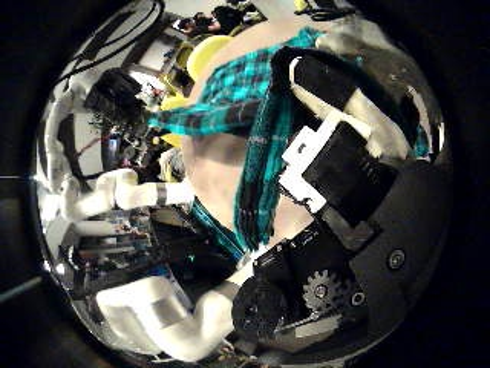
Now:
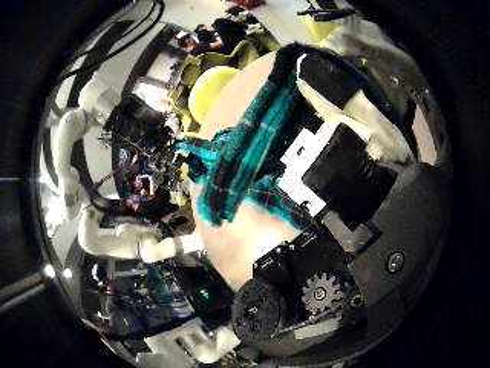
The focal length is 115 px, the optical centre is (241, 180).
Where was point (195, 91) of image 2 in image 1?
[194, 53]
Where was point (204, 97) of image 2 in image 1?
[201, 58]
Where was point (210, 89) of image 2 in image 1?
[208, 52]
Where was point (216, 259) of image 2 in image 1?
[205, 194]
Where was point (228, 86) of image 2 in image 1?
[226, 44]
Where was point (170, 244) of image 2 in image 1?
[152, 187]
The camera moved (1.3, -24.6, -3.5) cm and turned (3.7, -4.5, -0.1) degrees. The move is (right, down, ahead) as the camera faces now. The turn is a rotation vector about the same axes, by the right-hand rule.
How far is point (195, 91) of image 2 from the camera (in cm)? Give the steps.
Match in image 1: (194, 53)
Lens distortion: too large to triangulate
Depth ~ 55.2 cm
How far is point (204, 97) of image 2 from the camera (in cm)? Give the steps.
Match in image 1: (201, 58)
Lens distortion: too large to triangulate
Depth ~ 58.8 cm
